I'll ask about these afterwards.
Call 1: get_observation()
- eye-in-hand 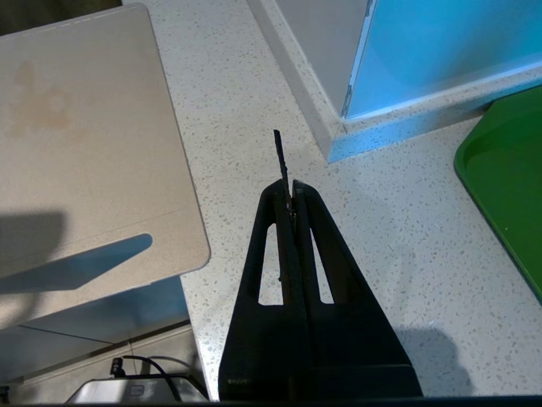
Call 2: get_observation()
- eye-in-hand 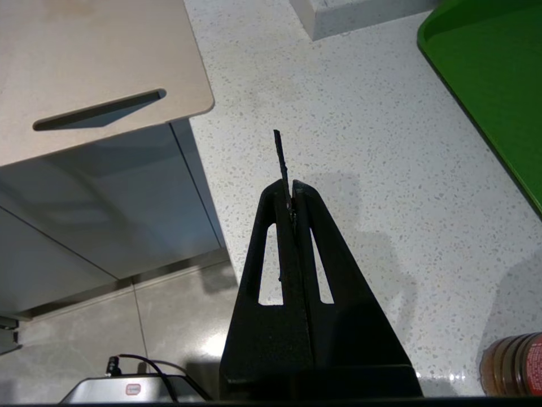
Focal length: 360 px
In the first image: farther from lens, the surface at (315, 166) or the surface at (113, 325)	surface at (113, 325)
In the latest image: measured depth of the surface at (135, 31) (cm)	45.1
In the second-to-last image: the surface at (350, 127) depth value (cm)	34.9
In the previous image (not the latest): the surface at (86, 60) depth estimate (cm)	43.4
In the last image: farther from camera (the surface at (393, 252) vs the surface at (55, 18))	surface at (55, 18)
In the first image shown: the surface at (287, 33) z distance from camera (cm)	39.5
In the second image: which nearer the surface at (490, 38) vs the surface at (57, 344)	surface at (490, 38)
